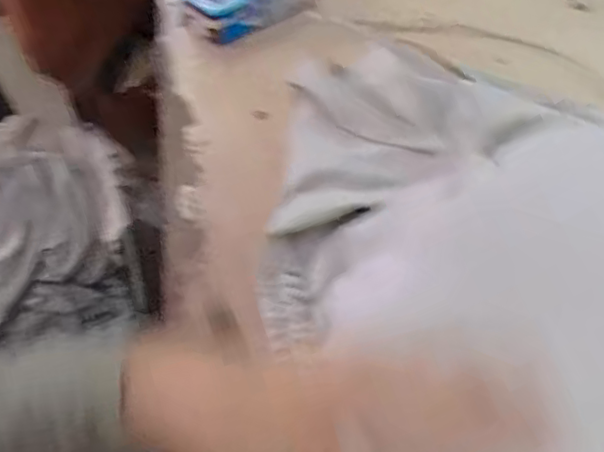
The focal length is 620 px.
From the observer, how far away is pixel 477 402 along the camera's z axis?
337mm

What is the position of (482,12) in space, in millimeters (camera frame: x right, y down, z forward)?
(202, -239, 665)

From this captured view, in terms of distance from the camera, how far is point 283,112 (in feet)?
1.850

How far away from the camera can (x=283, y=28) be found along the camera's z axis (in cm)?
62.1

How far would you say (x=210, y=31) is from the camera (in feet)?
1.975

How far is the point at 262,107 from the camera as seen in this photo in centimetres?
56.4

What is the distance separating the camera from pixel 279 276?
44.7cm

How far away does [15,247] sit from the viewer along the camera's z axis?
36.90 inches

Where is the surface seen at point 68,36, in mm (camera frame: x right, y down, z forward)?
(-500, -409, 1302)

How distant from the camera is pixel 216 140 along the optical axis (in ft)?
1.780

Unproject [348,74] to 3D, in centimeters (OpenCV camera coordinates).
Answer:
(4.1, -13.6, 53.7)

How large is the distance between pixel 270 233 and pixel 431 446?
0.593 ft

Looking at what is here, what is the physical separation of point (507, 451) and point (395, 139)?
26.7 cm

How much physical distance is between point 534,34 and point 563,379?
46.7 cm

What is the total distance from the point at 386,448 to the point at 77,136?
0.855 m

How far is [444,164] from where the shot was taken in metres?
0.505

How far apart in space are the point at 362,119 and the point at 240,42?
170 mm
